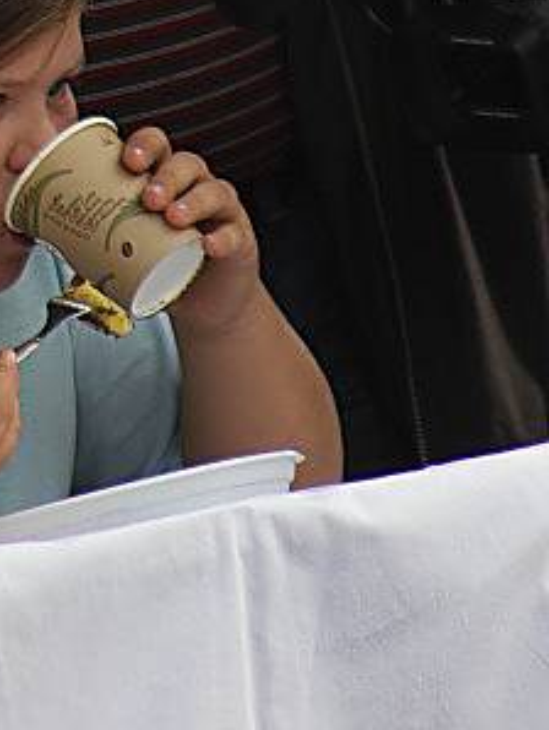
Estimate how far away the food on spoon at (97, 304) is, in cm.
1089.9
